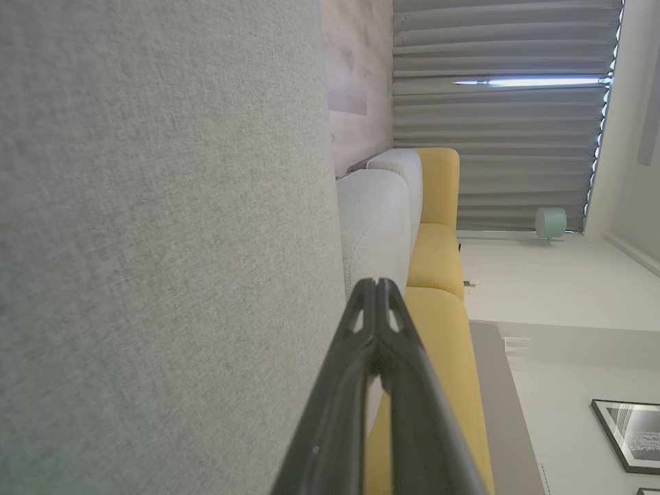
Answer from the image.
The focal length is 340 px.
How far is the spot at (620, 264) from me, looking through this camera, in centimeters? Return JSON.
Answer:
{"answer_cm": 246.2}
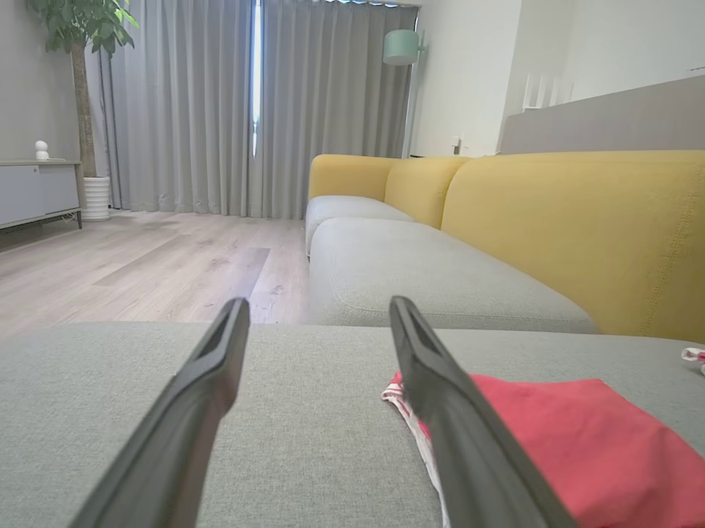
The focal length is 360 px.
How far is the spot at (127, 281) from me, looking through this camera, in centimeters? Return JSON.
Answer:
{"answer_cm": 155.3}
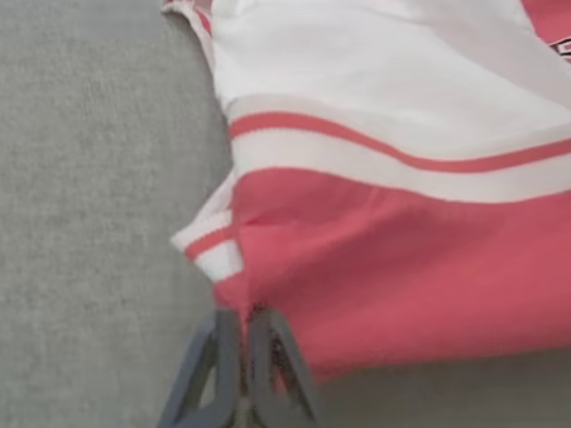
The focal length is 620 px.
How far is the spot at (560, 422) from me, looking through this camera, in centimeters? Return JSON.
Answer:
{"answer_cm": 14.2}
